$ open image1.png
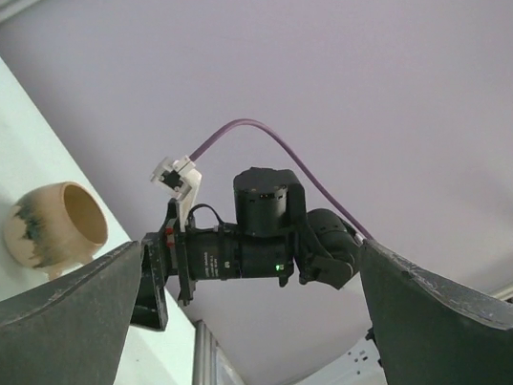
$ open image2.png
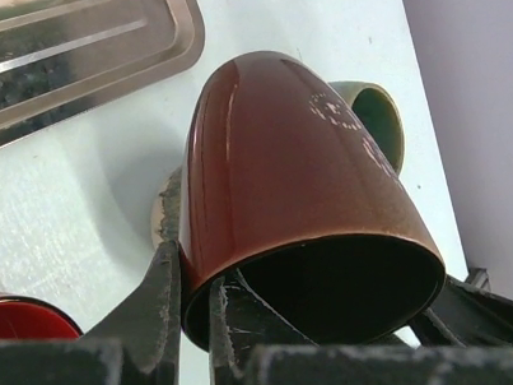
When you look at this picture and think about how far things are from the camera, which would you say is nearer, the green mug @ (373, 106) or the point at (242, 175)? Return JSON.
{"result": "point at (242, 175)"}
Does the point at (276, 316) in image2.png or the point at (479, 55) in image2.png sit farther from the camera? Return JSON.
{"result": "point at (479, 55) in image2.png"}
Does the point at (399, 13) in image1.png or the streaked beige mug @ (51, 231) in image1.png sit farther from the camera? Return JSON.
{"result": "point at (399, 13) in image1.png"}
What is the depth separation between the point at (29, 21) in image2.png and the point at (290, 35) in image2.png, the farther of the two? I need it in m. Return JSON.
{"result_m": 0.190}
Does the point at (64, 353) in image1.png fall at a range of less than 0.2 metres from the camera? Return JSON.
{"result": true}
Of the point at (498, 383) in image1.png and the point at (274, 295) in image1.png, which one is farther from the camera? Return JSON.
{"result": "point at (274, 295) in image1.png"}
